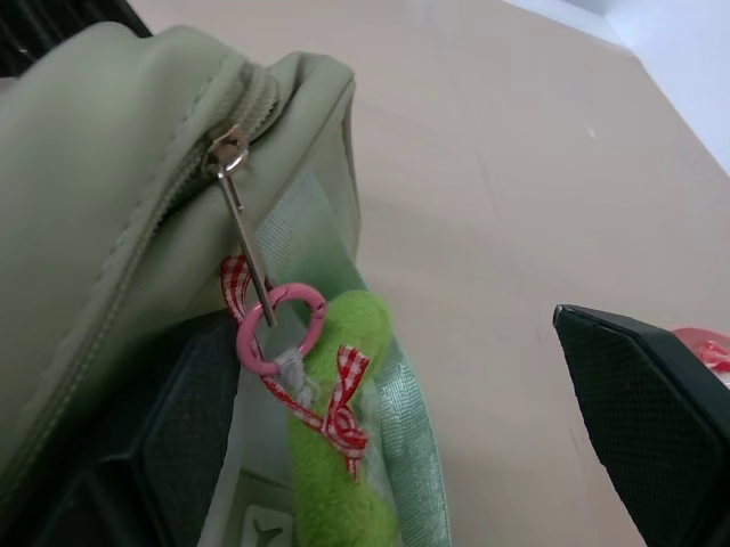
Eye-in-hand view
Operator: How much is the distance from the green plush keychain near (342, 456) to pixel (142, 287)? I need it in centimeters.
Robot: 5.0 centimetres
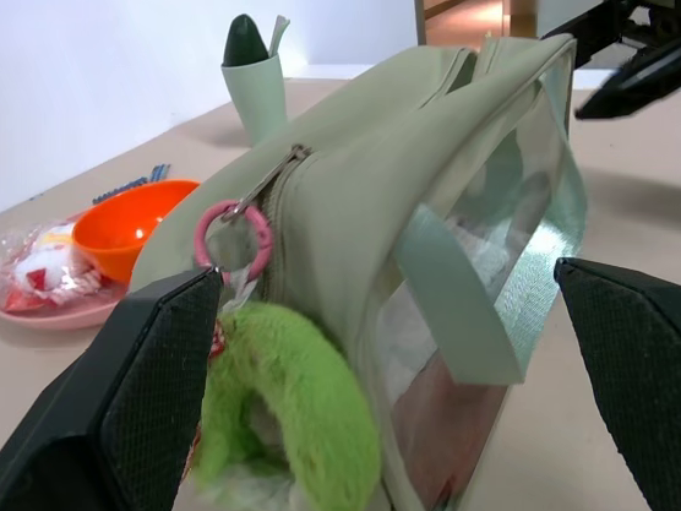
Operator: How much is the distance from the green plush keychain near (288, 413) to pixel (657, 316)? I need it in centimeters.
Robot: 7.1 centimetres
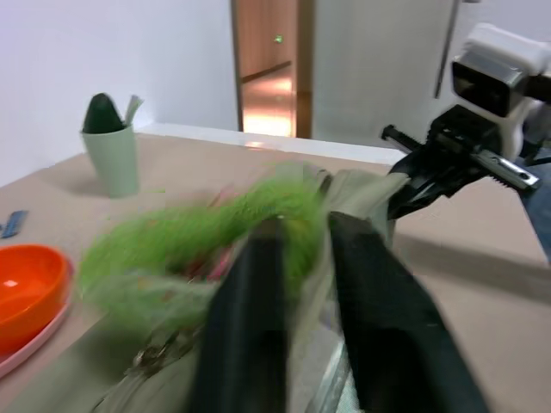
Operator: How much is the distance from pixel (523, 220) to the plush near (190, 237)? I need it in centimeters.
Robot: 45.7 centimetres
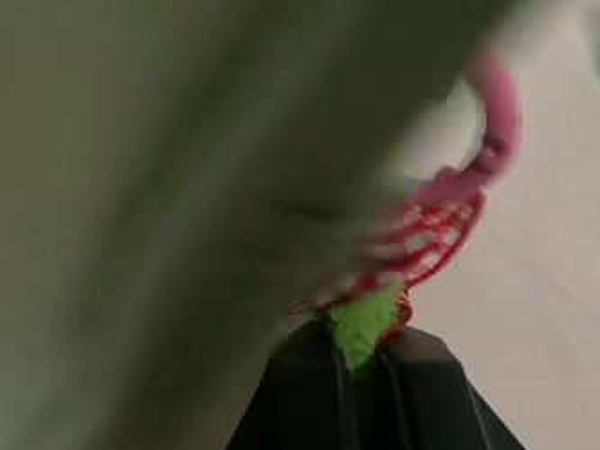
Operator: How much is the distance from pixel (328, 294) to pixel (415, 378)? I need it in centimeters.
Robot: 1.6 centimetres
